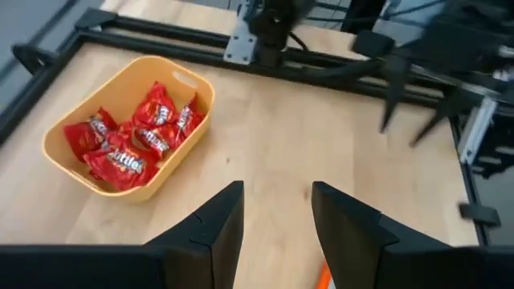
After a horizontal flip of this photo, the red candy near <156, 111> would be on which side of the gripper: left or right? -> right
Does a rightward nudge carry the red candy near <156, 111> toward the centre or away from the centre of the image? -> toward the centre
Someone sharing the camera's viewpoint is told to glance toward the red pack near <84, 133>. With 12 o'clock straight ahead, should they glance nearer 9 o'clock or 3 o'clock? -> 9 o'clock
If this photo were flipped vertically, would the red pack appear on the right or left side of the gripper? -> left
